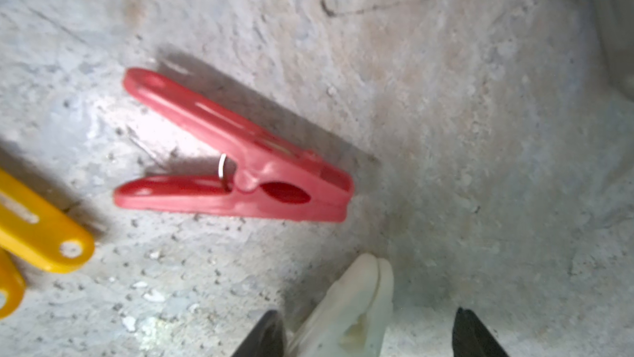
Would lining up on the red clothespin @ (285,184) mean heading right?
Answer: no
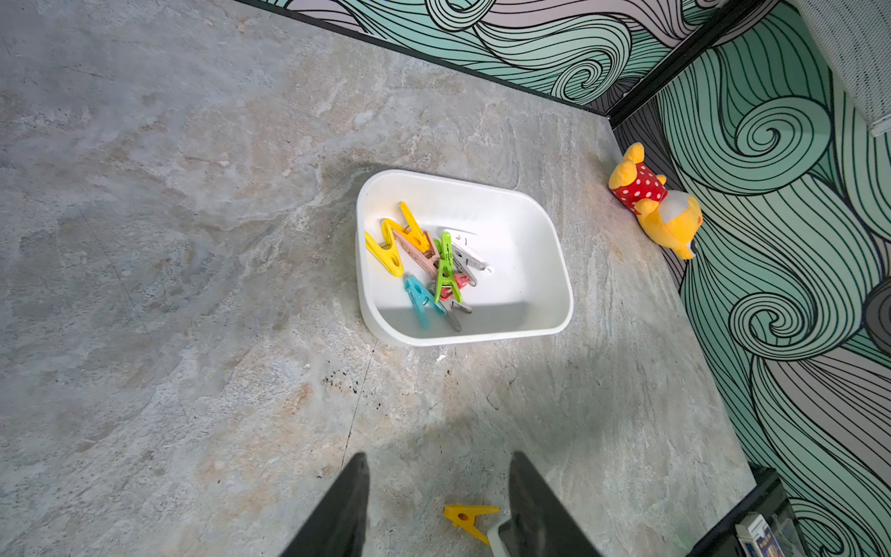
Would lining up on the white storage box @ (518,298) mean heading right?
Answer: yes
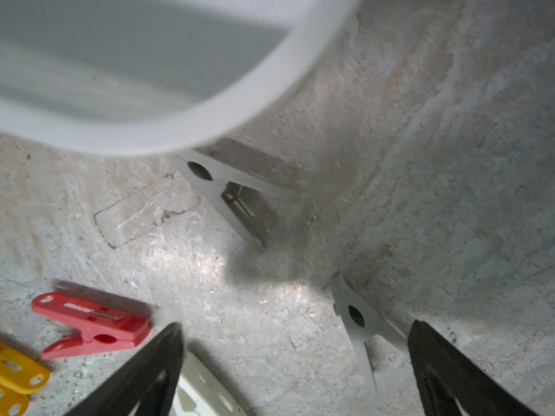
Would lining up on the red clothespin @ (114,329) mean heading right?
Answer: no
